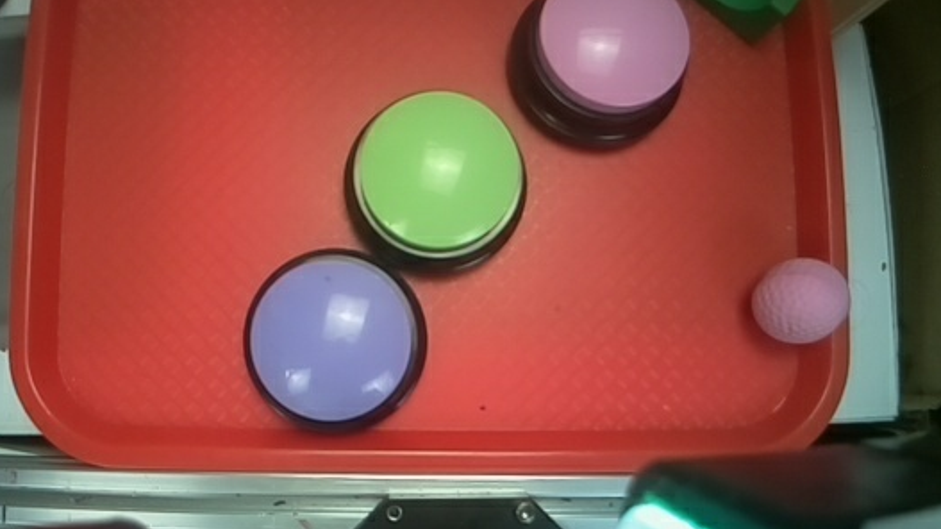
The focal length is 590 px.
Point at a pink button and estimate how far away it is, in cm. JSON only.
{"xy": [611, 40], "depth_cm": 26.1}
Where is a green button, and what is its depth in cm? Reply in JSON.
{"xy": [436, 181], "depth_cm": 25.9}
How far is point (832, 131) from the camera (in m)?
0.28
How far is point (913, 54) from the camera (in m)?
0.29
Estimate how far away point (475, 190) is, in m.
0.26
